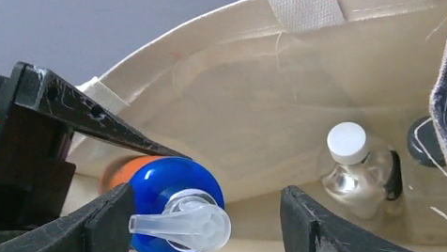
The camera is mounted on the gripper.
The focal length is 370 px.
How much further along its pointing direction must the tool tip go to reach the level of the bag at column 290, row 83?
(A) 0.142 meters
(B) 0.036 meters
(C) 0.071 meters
A
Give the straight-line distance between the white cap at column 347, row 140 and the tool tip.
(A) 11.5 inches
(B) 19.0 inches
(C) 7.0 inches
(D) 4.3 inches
C
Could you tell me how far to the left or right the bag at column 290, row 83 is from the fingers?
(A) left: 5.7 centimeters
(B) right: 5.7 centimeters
B
